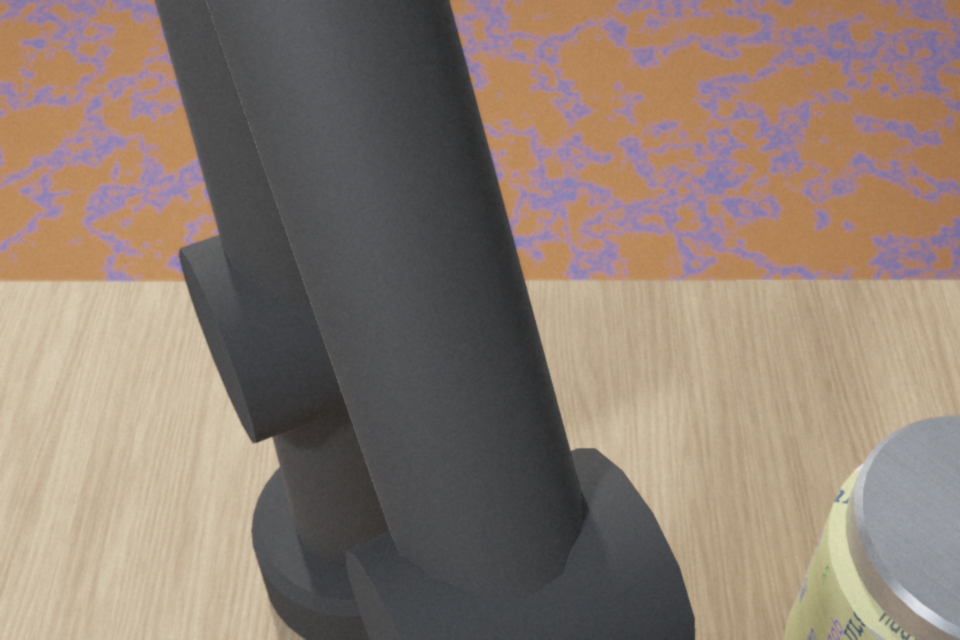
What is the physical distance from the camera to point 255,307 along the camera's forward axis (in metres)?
0.293

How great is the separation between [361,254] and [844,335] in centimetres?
33.6

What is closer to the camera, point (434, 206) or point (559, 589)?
point (434, 206)

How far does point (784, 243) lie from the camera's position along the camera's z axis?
177.5 cm

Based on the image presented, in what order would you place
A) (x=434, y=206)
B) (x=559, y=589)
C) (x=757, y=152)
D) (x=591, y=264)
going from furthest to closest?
1. (x=757, y=152)
2. (x=591, y=264)
3. (x=559, y=589)
4. (x=434, y=206)

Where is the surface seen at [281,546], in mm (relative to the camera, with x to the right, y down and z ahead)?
(-67, 77, 397)

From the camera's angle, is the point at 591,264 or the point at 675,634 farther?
the point at 591,264

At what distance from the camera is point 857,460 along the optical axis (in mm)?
459

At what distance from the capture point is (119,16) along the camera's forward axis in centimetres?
218.8

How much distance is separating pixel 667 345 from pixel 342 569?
181mm

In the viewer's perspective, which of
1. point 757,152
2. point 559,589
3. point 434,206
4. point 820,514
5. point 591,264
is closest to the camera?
point 434,206

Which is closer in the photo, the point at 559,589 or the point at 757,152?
the point at 559,589

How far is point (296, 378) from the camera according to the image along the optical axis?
0.298 meters

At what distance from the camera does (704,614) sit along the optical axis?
417 millimetres

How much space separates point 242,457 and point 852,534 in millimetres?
239

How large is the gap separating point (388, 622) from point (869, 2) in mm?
2180

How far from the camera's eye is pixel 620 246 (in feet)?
5.823

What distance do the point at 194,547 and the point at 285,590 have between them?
6.4 cm

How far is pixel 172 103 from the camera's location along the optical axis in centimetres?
201.6

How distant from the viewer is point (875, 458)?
342 mm

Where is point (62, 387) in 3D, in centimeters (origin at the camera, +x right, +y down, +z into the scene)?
(-17.4, 2.8, 48.8)

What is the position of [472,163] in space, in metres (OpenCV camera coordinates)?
(-0.001, -0.030, 0.221)

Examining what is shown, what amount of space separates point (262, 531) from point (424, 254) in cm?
21.3
